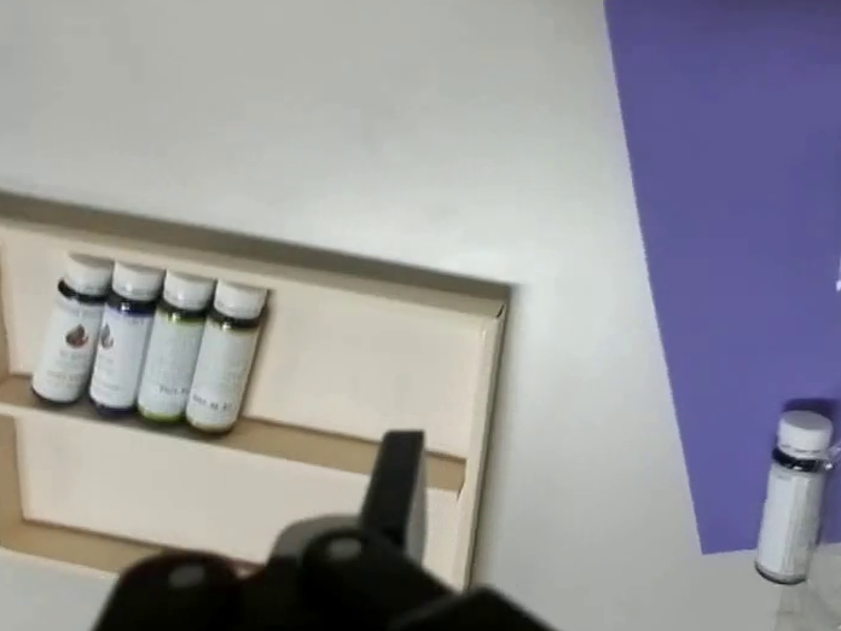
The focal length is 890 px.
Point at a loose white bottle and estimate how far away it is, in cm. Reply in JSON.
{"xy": [792, 503], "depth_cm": 39.4}
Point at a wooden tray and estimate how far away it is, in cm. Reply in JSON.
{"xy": [369, 357], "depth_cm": 42.1}
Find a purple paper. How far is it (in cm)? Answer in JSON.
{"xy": [740, 172], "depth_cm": 36.6}
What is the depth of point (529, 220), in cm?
38.7
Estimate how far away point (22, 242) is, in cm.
42.3
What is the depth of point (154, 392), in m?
0.422
